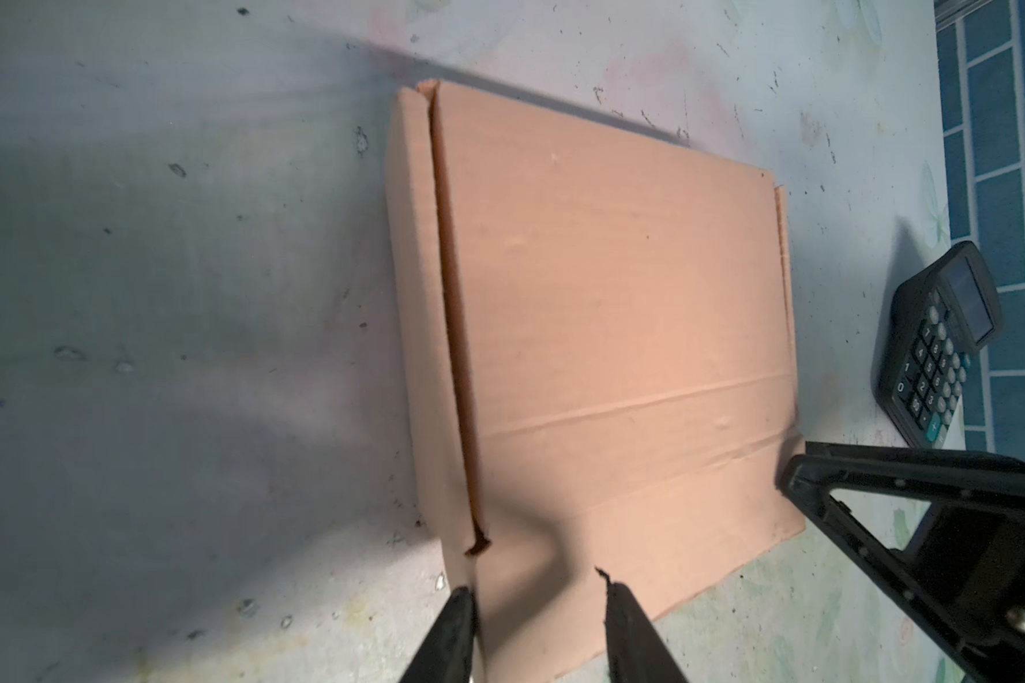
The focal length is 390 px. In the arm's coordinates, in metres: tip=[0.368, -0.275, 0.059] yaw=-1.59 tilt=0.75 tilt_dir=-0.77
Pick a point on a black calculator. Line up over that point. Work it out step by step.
Black calculator: at (947, 318)
Spot straight below the gripper: (526, 596)
Offset right in the picture ≈ 0.426 m
Offset up in the picture ≈ 0.110 m
Picture right, in the arm's axes = (cos(yaw), sin(yaw)) = (cos(-1.59), sin(-1.59)) = (-0.019, -1.000)
Picture up, in the arm's axes = (-sin(yaw), cos(yaw)) = (1.000, -0.019)
Move = offset right * picture right + offset up * picture up = 0.426 * (-0.019, -1.000) + 0.110 * (1.000, -0.019) = (0.102, -0.428) m
Target = tip + move = (0.368, -0.275) + (0.102, -0.428) = (0.470, -0.703) m
Length of the move = sqrt(0.102^2 + (-0.428)^2) = 0.440 m
Lined up to begin with (within 0.02 m)? 0.440 >= 0.02, so no
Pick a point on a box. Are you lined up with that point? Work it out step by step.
Box: at (590, 248)
Spot straight below the gripper: (526, 596)
Offset right in the picture ≈ 0.021 m
Offset up in the picture ≈ 0.086 m
Picture right, in the arm's axes = (cos(yaw), sin(yaw)) = (cos(-1.59), sin(-1.59)) = (-0.019, -1.000)
Picture up, in the arm's axes = (-sin(yaw), cos(yaw)) = (1.000, -0.019)
Move = offset right * picture right + offset up * picture up = 0.021 * (-0.019, -1.000) + 0.086 * (1.000, -0.019) = (0.086, -0.023) m
Target = tip + move = (0.368, -0.275) + (0.086, -0.023) = (0.454, -0.298) m
Length of the move = sqrt(0.086^2 + (-0.023)^2) = 0.089 m
Lined up (within 0.02 m)? 0.089 >= 0.02, so no
